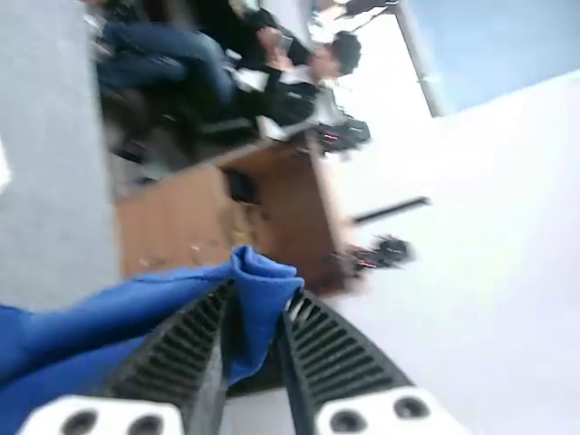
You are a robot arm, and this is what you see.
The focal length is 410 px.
### Work out whether the spot at x=549, y=190 or the spot at x=41, y=28 is the more distant one. Format: JSON
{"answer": "spot at x=549, y=190"}

### Work out whether the spot at x=549, y=165 or the spot at x=127, y=420 is the more distant one. Format: JSON
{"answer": "spot at x=549, y=165"}

### Work out whether the spot at x=537, y=286 or the spot at x=430, y=86 is the more distant one. Format: JSON
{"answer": "spot at x=430, y=86"}

